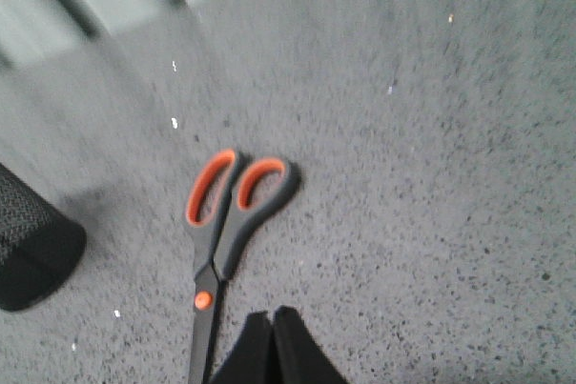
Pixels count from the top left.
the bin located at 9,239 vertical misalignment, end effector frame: 52 mm down
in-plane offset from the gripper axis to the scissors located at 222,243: 30 mm to the left and 43 mm down
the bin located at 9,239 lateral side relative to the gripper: Left
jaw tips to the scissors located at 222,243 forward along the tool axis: 163 mm
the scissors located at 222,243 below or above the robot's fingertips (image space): Above
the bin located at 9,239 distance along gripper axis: 193 mm
